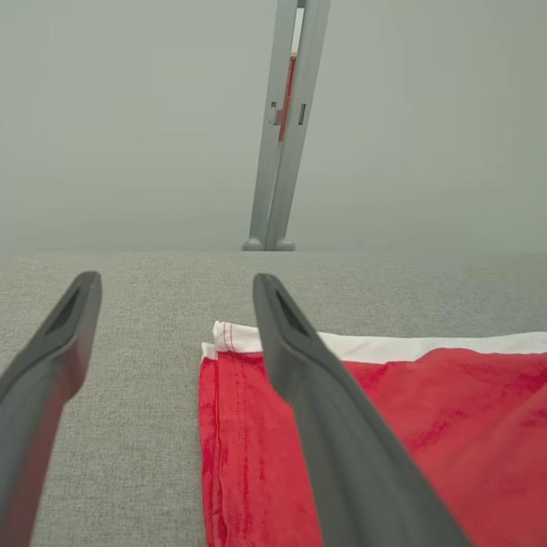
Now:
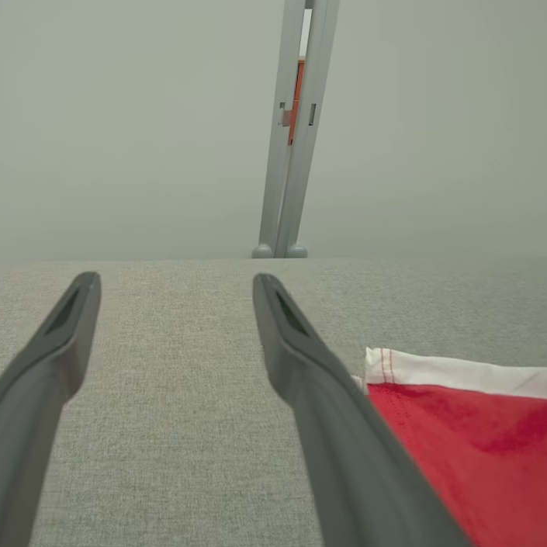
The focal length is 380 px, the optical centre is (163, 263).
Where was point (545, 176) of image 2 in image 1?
[523, 177]
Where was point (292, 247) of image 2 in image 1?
[281, 241]
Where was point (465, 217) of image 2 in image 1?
[446, 215]
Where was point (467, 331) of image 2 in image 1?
[435, 319]
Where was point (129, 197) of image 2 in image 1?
[124, 190]
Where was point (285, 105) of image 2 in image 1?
[276, 104]
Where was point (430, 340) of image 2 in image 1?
[400, 326]
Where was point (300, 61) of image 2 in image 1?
[292, 58]
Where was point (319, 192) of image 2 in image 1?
[307, 189]
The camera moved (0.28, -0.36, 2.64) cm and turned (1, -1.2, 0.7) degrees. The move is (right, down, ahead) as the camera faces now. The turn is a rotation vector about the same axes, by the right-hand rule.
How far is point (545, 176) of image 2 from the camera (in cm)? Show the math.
In image 1: (523, 177)
Lens distortion: too large to triangulate
Depth by eye ≈ 67.1 cm
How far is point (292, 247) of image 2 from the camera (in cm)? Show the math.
In image 1: (281, 241)
Lens distortion: small
With the camera's turn undone = (281, 241) rotated by (-1, 1.2, -0.7) degrees = (289, 246)
Disparity in x = 289 - 292 = -3 px, too small to triangulate
Depth by eye ≈ 75.3 cm
